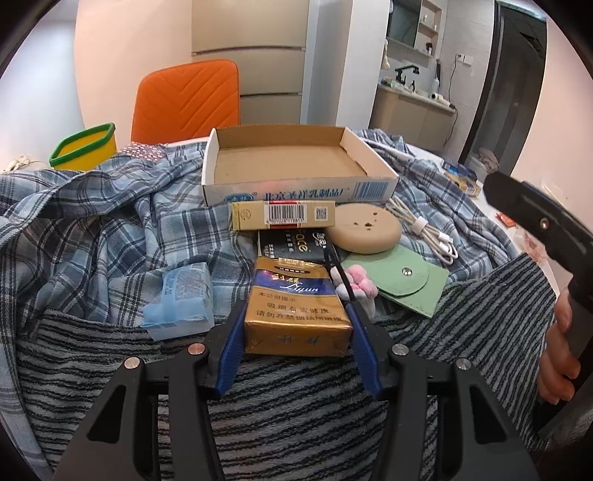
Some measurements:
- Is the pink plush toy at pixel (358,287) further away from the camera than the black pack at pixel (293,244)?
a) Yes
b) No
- b)
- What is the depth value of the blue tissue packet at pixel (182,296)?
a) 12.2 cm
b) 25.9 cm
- a)
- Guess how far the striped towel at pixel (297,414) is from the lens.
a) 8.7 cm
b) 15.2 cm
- a)
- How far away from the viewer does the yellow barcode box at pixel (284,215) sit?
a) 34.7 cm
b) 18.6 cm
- b)
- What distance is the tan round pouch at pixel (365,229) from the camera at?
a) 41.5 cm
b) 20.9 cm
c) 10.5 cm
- b)
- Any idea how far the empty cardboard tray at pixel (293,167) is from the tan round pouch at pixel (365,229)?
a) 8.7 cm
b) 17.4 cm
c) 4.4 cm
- b)
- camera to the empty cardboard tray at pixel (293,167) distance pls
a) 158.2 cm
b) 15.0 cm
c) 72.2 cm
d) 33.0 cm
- d)
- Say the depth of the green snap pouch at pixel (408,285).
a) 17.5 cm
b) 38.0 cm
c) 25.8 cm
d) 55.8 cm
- a)
